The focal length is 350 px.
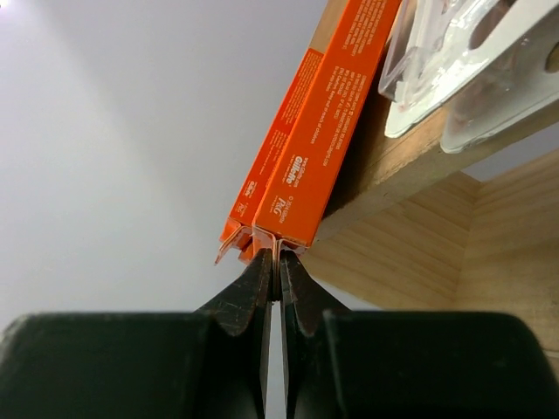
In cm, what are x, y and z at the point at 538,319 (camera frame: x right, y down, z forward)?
(21.4, 9.1, 27.9)

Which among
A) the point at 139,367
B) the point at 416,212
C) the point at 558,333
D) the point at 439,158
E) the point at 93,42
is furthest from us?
the point at 93,42

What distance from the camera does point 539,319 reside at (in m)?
0.278

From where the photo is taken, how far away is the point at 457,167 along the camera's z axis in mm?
110

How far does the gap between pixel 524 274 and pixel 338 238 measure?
0.173 m

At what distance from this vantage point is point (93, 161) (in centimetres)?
54.0

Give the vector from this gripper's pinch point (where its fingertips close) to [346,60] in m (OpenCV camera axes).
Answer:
(0.033, -0.084, 0.001)

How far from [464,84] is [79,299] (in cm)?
67.4

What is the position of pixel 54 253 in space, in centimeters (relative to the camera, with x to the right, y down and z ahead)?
(-37.6, 7.6, 57.3)

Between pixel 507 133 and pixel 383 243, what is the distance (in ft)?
0.997

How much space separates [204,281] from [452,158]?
0.531 m

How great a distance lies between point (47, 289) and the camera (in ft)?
1.928

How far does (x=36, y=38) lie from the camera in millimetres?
501

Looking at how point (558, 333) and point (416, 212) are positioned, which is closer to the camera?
point (558, 333)

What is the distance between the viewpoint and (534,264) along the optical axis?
30.4 cm

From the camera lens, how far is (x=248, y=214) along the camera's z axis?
0.251 meters

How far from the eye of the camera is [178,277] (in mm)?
584

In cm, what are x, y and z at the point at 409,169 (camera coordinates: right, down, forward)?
(4.6, -1.4, 12.0)

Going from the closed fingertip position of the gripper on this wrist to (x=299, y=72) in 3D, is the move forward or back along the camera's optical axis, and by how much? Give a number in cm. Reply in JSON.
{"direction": "forward", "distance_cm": 14.8}

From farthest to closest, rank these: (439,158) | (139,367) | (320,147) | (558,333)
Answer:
1. (558,333)
2. (320,147)
3. (439,158)
4. (139,367)

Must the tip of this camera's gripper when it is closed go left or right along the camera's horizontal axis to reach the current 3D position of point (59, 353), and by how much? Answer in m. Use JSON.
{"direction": "left", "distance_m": 0.017}

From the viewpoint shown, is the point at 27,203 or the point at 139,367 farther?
the point at 27,203

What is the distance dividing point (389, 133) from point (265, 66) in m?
0.464

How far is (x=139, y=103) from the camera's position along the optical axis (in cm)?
52.3

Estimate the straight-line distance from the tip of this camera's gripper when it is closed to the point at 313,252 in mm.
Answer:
216

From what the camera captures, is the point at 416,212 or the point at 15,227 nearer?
the point at 416,212

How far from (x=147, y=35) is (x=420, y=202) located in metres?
0.448
